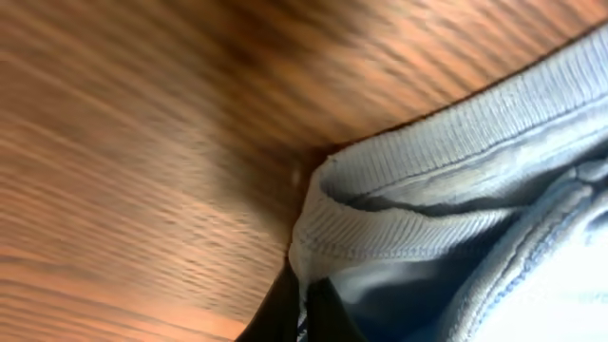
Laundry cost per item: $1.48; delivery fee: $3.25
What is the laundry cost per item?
The laundry cost per item is $1.48.
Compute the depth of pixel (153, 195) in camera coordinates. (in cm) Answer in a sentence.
The camera is 8.0 centimetres from pixel (153, 195).
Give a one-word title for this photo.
Fabric
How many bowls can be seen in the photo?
There are no bowls in the photo.
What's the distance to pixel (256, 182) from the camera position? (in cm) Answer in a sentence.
I'd say 7.8 centimetres.
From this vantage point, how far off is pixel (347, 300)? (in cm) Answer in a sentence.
That's 9.8 centimetres.
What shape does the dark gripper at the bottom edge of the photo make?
It makes a pointed shape, with dark tips that narrow towards the top.
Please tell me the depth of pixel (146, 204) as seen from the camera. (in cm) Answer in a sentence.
It's 8.2 centimetres away.
